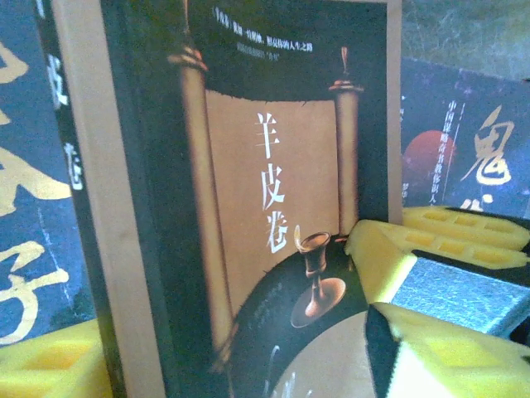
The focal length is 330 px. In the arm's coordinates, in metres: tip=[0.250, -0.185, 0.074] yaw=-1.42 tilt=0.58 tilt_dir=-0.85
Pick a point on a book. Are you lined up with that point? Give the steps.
Book: pixel (238, 122)
Going straight down, the gripper lands at: (245, 301)
Offset right in the picture ≈ 0.002 m
Offset up in the picture ≈ 0.057 m
Picture right, in the arm's axes = (cos(yaw), sin(yaw)) = (cos(-1.42), sin(-1.42)) = (0.150, -0.989)
Picture up, in the arm's axes = (-sin(yaw), cos(yaw)) = (0.989, 0.150)
Move = offset right × picture right + offset up × picture up = 0.002 × (0.150, -0.989) + 0.057 × (0.989, 0.150) = (0.057, 0.007) m
Target = tip + move = (0.250, -0.185) + (0.057, 0.007) = (0.307, -0.178) m
Length of the move = √(0.057² + 0.007²) = 0.057 m
Lined up (within 0.02 m)? 0.057 ≥ 0.02, so no
